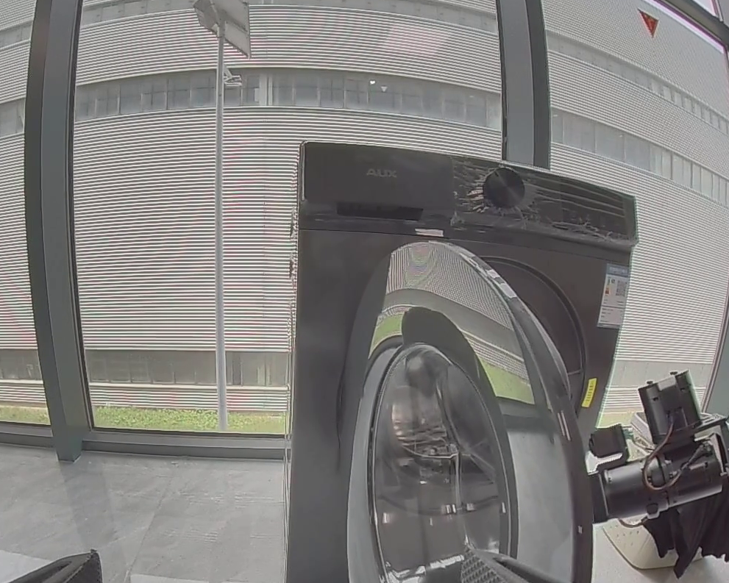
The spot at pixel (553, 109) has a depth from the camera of 1.29 m.
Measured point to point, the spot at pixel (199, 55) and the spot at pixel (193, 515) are 1.38 m apart.
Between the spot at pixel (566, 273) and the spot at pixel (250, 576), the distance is 0.86 m.
